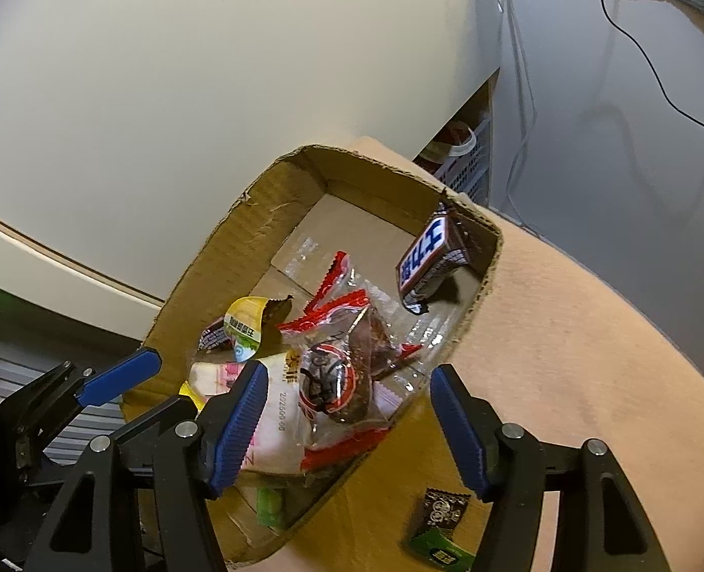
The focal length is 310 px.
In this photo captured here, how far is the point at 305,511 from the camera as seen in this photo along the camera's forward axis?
0.168 metres

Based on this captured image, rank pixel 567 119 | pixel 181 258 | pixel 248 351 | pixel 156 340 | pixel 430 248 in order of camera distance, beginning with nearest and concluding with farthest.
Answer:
pixel 430 248
pixel 248 351
pixel 156 340
pixel 181 258
pixel 567 119

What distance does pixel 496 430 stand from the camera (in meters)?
0.073

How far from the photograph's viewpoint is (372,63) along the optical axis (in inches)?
9.95

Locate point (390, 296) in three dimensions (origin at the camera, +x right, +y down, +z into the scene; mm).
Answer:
(26, 7, 206)

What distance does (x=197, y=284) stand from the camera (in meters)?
0.211

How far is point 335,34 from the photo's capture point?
20.5cm

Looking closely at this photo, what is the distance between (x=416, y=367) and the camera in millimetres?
184

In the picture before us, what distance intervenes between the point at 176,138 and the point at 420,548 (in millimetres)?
316

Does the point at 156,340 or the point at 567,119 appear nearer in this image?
the point at 156,340

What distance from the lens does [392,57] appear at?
0.859 feet

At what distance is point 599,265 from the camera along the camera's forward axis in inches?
24.41

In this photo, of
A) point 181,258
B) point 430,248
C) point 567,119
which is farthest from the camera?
point 567,119

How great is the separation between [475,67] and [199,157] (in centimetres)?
42.4

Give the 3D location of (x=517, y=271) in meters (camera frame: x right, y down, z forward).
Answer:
(0.109, -0.010, 0.186)

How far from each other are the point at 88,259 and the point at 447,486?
0.288m

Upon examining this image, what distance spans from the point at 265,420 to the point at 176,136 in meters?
0.197

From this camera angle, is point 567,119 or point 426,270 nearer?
point 426,270

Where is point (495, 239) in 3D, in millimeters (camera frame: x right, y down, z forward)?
(70, -23, 140)

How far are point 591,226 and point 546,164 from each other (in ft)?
0.597

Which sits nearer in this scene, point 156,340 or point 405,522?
point 405,522

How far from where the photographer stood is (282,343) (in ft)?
0.637

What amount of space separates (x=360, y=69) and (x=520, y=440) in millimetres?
310
